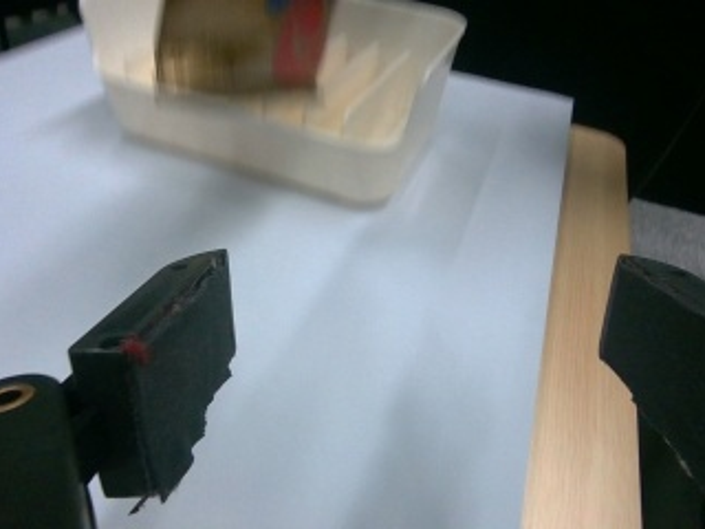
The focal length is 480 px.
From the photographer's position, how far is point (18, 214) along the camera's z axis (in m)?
0.290

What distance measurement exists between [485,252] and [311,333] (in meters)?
0.125

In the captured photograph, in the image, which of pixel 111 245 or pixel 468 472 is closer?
pixel 468 472

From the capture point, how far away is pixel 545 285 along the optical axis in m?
0.278

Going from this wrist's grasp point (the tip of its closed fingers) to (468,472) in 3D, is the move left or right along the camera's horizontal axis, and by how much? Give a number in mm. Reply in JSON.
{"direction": "right", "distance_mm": 33}

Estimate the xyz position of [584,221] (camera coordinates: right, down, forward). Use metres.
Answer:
(0.177, -0.033, 0.355)

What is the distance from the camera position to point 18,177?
316mm

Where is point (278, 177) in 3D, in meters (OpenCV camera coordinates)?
(-0.049, -0.059, 0.325)

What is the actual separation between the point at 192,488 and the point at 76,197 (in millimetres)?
208

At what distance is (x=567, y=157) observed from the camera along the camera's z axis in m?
0.425

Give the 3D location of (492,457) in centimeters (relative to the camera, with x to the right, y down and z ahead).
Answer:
(5.9, 8.2, 19.9)

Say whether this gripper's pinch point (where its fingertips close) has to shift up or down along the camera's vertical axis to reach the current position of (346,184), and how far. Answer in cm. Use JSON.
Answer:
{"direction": "up", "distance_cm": 5.9}

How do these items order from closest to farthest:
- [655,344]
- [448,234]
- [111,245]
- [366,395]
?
[655,344], [366,395], [111,245], [448,234]

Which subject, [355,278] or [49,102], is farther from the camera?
[49,102]

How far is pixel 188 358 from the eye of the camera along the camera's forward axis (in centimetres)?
8.2

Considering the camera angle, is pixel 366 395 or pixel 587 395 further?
pixel 587 395

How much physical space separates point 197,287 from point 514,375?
0.186 meters

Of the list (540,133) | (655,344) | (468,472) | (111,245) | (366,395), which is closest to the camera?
(655,344)

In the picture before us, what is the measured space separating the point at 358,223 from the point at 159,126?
0.155m

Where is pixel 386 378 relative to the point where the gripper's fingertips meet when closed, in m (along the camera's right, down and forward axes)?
(0.001, 0.046, 0.112)

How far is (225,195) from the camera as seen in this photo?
318 mm

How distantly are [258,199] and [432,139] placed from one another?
0.161 meters

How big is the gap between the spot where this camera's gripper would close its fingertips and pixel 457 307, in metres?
0.154

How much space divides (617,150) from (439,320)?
321mm

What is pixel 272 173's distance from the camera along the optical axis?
0.325 meters

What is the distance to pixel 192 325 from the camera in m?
0.083

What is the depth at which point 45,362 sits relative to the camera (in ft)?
0.718
